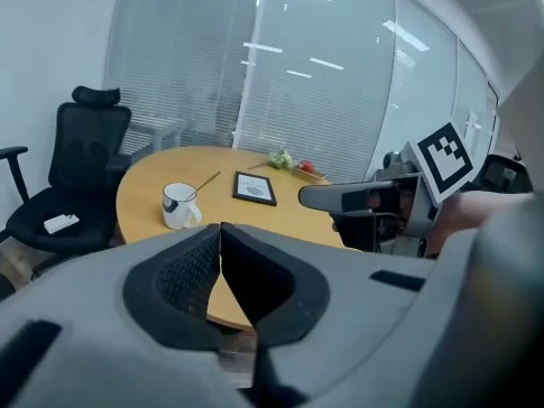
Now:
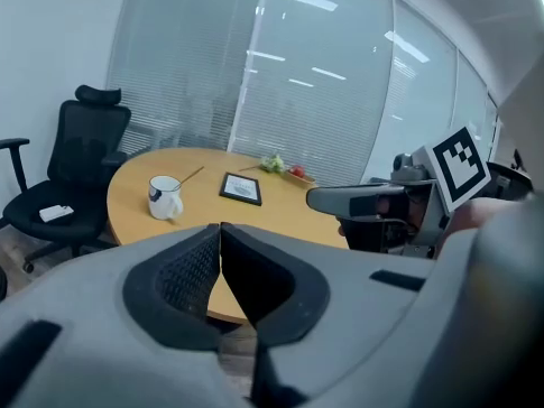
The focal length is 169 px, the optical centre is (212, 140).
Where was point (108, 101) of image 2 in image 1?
[106, 101]
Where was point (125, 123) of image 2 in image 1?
[125, 124]
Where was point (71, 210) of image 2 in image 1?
[76, 219]
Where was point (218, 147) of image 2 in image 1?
[221, 144]
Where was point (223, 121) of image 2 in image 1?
[227, 117]
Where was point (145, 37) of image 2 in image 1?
[141, 33]
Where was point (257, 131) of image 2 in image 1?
[260, 126]
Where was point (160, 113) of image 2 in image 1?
[161, 111]
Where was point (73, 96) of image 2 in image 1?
[70, 99]
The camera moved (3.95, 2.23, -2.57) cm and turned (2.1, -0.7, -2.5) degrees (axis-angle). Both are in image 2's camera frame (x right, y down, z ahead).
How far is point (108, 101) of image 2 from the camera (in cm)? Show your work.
Same point in image 1: (106, 101)
Lens distortion: too large to triangulate
Estimated depth ~ 105.4 cm
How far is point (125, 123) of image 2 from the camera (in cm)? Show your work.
Same point in image 1: (125, 124)
Lens distortion: too large to triangulate
Estimated depth ~ 105.3 cm
